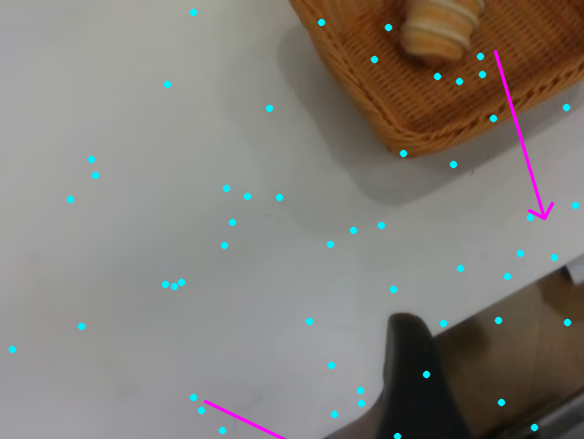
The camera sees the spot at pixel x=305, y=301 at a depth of 42.3 cm.
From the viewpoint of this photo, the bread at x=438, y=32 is 46.2 cm away.
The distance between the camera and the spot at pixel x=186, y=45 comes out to 52.3 cm.
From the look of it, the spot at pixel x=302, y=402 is 39.2 cm from the camera.
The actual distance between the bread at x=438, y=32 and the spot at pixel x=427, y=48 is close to 1.5 cm.
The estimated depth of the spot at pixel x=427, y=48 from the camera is 46.9 cm.
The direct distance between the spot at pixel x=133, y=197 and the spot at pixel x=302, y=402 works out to 21.3 cm.
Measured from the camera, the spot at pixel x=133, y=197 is 46.0 cm away.
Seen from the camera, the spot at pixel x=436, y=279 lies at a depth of 43.0 cm.
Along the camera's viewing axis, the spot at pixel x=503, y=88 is 48.6 cm out.
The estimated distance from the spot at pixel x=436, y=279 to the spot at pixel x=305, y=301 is 10.2 cm.
